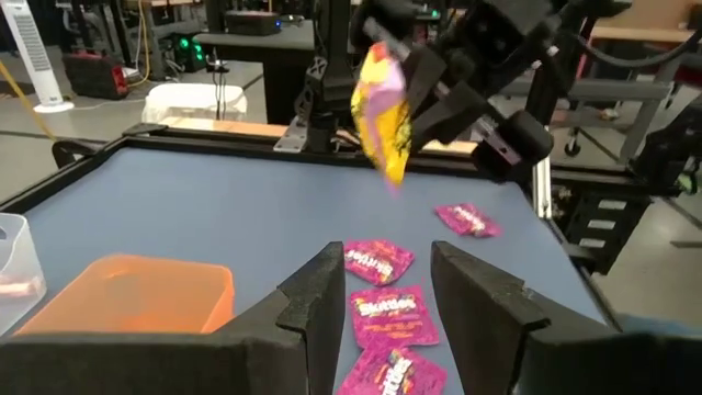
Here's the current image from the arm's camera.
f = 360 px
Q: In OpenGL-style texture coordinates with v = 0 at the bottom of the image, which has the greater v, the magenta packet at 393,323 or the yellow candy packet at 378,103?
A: The yellow candy packet.
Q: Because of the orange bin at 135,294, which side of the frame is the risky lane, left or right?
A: Left.
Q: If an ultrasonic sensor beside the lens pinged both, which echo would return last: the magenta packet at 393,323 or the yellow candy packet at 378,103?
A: The magenta packet.
